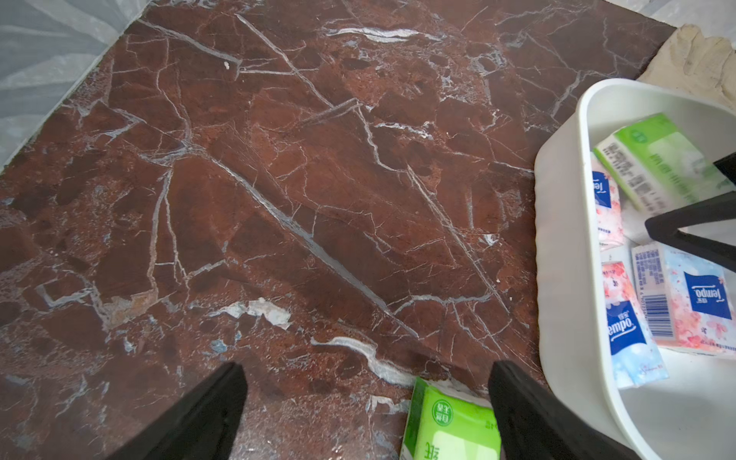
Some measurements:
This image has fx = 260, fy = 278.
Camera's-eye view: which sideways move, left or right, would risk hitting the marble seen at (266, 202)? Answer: Left.
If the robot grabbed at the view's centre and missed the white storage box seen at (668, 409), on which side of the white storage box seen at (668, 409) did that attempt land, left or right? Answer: Left.
